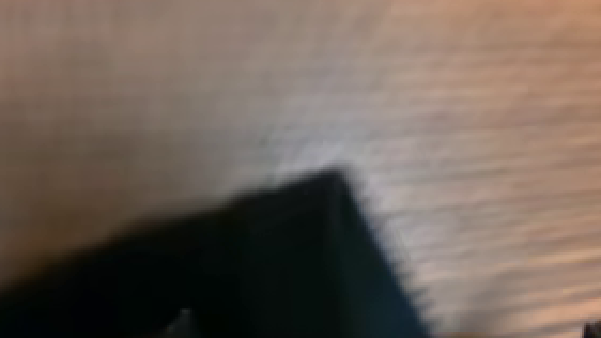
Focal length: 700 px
What is the depth value of the surface at 428,161?
Around 13.3 cm

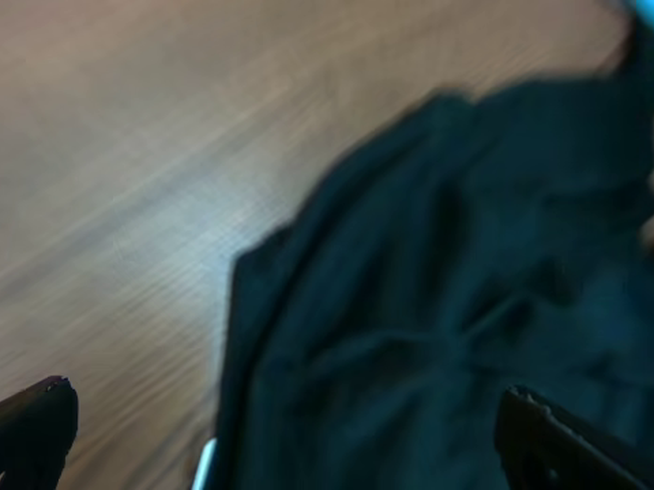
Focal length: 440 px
What is the depth value of the surface at 461,136?
Around 29.0 cm

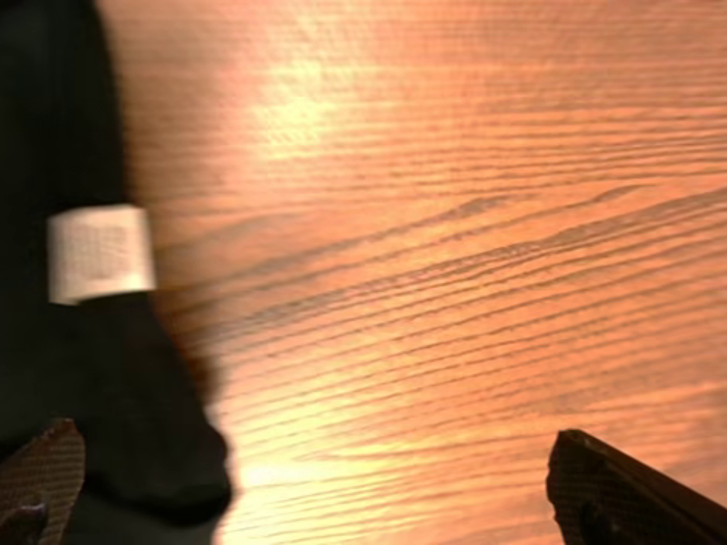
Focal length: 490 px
What is the depth value of the surface at 280,96?
Around 18.8 cm

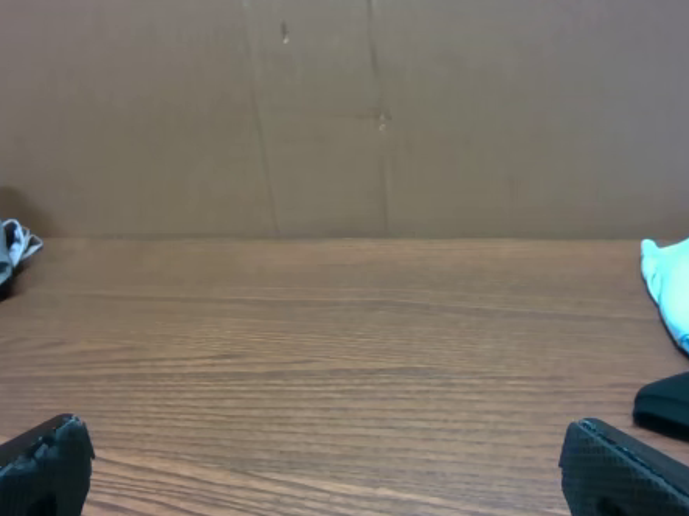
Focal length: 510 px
What is the depth value of the surface at 571,213?
Around 60.2 cm

